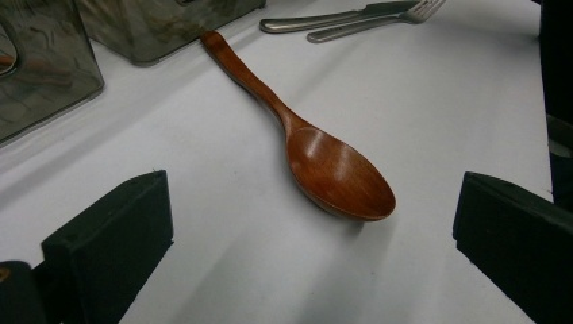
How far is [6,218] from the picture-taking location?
121mm

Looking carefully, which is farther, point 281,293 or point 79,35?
point 79,35

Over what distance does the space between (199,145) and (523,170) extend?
0.21m

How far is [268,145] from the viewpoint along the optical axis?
0.556ft

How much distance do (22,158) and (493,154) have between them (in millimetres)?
274

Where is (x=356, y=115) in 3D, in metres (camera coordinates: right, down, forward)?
(0.047, -0.032, 0.199)

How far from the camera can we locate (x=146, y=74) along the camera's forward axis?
19.0 centimetres

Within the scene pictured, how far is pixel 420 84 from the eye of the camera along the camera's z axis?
0.24 m

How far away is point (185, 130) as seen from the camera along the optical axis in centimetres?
16.6

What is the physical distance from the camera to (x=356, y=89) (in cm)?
21.7

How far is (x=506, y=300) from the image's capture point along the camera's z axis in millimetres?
135

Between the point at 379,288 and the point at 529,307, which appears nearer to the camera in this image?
the point at 529,307

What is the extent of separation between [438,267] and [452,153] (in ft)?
0.28

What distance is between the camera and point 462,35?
312 millimetres

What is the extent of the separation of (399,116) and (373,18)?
14.4 centimetres

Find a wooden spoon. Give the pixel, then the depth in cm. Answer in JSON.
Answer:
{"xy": [308, 138], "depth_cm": 16.0}

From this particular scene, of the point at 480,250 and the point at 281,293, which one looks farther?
the point at 281,293

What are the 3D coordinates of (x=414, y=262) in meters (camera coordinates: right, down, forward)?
(0.061, 0.048, 0.139)
